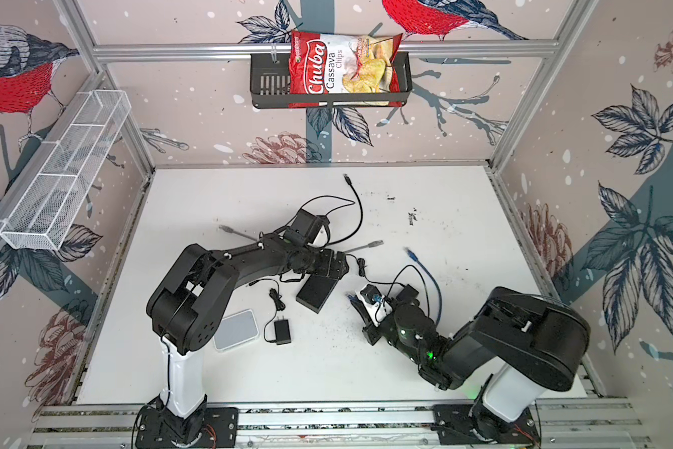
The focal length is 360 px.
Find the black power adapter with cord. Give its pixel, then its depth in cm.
(282, 329), 85.8 cm
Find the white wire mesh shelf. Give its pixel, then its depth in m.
(50, 198), 0.745 m
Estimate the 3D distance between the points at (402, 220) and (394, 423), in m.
0.537
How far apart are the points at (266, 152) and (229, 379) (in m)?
0.716
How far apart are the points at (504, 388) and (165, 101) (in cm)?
108.4
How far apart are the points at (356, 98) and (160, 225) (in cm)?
67.3
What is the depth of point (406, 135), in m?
1.220
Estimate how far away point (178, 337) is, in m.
0.501
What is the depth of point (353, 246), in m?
1.037
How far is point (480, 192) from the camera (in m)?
1.187
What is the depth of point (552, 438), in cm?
72.7
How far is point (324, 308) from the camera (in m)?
0.915
